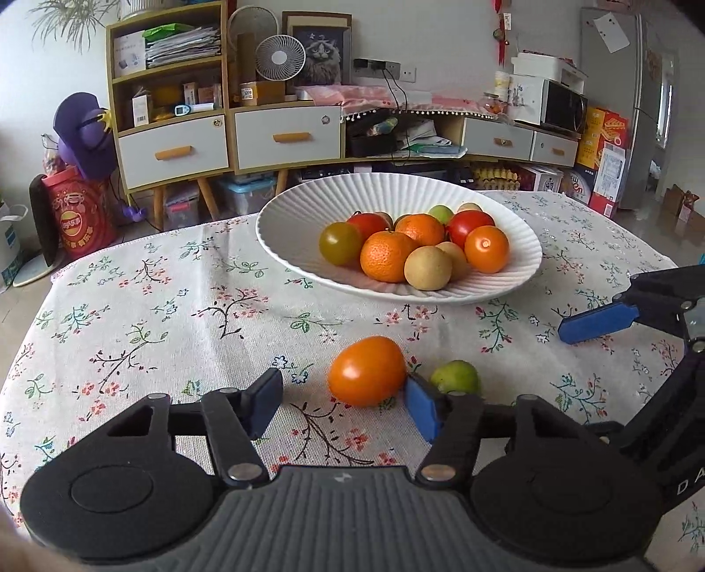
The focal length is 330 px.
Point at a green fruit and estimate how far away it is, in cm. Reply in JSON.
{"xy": [456, 376], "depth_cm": 13.4}
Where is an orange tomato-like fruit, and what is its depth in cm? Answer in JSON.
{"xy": [368, 372], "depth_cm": 13.6}
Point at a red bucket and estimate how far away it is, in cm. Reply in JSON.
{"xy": [87, 229], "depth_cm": 88.4}
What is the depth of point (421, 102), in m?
1.053
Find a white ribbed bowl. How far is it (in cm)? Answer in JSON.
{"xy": [292, 221], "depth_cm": 24.4}
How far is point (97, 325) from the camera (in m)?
0.191
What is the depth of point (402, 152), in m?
1.127
